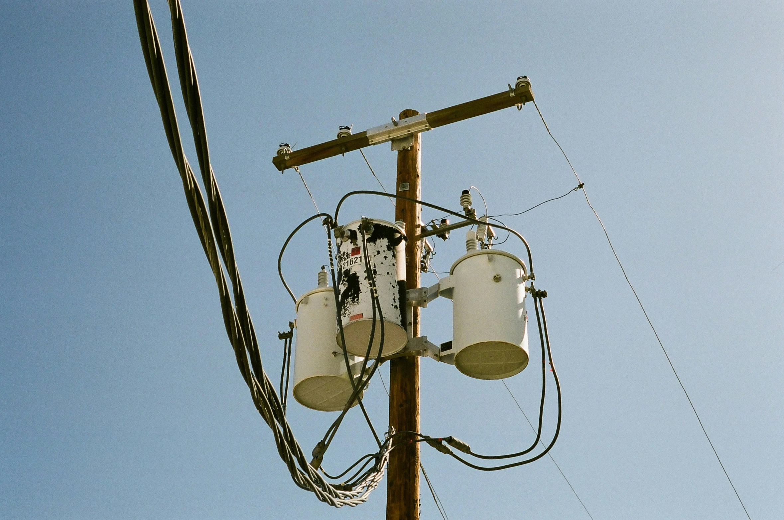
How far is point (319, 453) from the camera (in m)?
5.289
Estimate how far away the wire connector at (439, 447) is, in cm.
544.9
